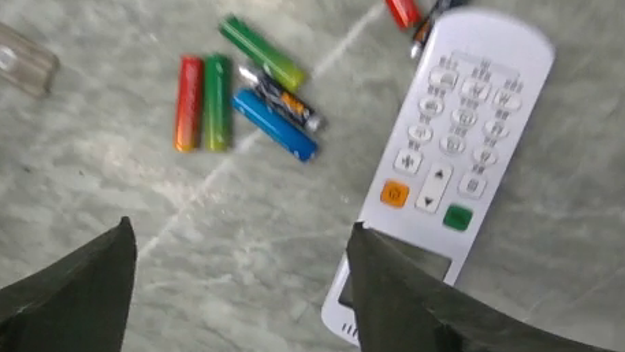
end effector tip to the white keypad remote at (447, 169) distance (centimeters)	10
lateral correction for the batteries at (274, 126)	right
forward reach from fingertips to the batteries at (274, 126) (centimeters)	8
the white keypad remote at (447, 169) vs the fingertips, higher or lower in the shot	higher
